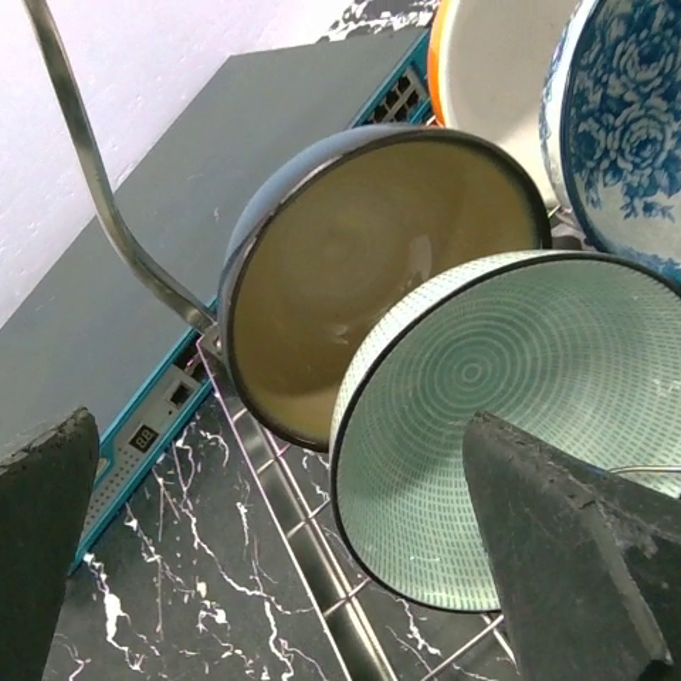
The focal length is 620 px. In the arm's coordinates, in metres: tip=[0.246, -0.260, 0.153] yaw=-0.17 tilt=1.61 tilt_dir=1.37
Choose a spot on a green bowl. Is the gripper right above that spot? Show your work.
Green bowl: pixel (536, 412)
Spot straight below the gripper: (339, 469)
Error right in the image: about 0.047 m
Error up in the image: about 0.025 m
Image right, in the arm's axes = (cos(yaw), sin(yaw)) = (cos(-0.17), sin(-0.17)) = (0.986, -0.169)
Image up, in the arm's axes = (-sin(yaw), cos(yaw)) = (0.169, 0.986)
Move = error right * image right + error up * image up = 0.047 * (0.986, -0.169) + 0.025 * (0.169, 0.986) = (0.051, 0.017) m
Target = tip + move = (0.246, -0.260) + (0.051, 0.017) = (0.297, -0.243) m
Length of the move = sqrt(0.051^2 + 0.017^2) = 0.054 m
Lined up (within 0.02 m)? 0.054 >= 0.02, so no
